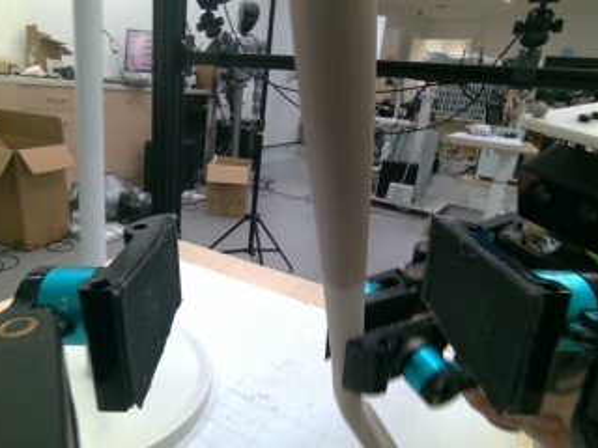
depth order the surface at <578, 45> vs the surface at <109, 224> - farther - The surface at <578, 45>
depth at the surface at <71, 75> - 2.73 metres
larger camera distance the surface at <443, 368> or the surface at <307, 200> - The surface at <307, 200>
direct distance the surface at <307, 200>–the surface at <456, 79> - 2.56 metres
